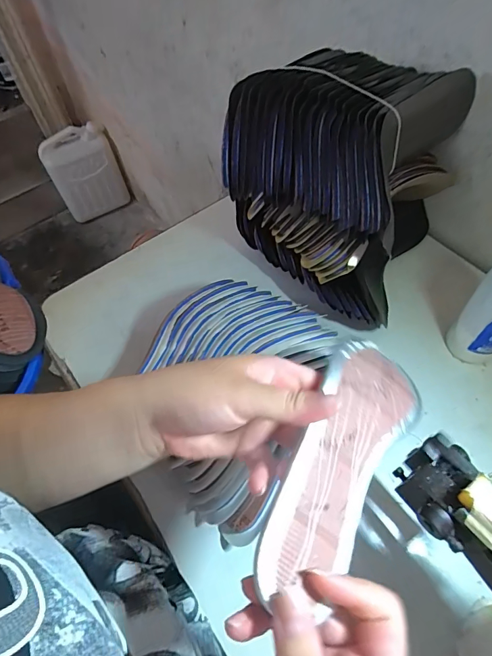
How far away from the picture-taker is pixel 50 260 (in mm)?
1744

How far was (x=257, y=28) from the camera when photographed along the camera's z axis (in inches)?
24.81

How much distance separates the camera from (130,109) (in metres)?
1.21

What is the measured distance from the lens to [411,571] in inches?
14.81

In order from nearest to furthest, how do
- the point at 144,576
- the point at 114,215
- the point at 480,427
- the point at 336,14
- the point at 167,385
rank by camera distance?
the point at 167,385
the point at 144,576
the point at 480,427
the point at 336,14
the point at 114,215

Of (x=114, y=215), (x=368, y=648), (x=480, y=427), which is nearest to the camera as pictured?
(x=368, y=648)

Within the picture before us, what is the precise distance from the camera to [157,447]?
259 mm

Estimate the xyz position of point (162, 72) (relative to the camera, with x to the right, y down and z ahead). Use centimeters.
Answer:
(-19.6, -60.0, 93.3)

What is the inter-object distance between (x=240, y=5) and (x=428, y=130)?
1.357ft

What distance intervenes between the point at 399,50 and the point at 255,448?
1.539ft

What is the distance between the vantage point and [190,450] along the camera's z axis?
0.26 metres

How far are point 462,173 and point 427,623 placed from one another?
0.48 meters

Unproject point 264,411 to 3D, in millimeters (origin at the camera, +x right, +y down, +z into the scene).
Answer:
(11, 48, 229)

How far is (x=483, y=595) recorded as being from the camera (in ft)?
1.16

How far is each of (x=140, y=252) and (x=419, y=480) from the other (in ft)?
1.62

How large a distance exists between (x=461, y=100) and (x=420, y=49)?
80 millimetres

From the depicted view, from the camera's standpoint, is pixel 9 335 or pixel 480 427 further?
pixel 9 335

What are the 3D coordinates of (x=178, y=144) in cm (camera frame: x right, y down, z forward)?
(-18.8, -51.3, 111.1)

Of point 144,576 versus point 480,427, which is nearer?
point 144,576

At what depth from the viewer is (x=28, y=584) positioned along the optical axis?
0.19 meters

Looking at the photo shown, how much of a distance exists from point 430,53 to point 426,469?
0.43 m

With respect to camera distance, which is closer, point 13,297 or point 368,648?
point 368,648

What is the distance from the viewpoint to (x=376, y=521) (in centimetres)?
40.3
